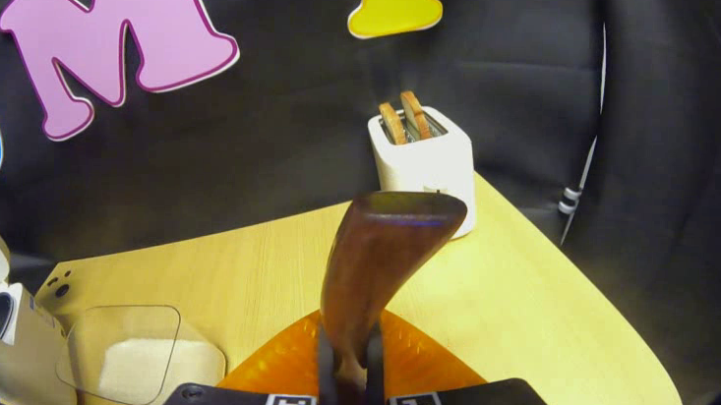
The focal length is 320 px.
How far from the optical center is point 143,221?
521mm

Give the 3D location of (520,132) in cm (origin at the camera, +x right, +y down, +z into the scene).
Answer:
(29.4, -13.8, 51.1)

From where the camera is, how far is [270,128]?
46.0 cm

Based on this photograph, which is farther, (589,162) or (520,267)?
(589,162)

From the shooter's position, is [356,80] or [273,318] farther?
[356,80]

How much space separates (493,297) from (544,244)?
0.405 ft

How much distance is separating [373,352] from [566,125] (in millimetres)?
570

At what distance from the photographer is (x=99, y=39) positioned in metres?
0.25

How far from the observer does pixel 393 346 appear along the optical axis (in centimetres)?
10.4

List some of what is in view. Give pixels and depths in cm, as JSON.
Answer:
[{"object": "wooden spoon", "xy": [377, 255], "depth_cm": 8.2}]

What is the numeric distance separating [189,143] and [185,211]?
17.4cm

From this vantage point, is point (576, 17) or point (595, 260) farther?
point (595, 260)

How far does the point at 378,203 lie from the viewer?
81 mm

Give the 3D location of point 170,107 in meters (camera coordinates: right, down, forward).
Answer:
(-0.271, -0.150, 0.376)

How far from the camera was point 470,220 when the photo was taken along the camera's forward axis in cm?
43.2

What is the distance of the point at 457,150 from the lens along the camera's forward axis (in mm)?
367

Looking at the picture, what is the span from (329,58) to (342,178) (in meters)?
0.25

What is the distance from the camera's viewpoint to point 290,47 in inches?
14.71
